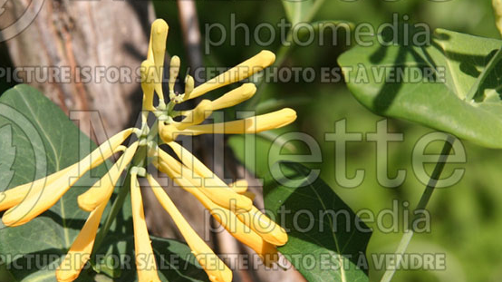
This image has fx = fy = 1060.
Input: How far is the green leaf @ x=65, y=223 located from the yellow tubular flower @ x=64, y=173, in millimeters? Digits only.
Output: 38
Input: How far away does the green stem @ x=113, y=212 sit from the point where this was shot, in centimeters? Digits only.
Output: 27.5
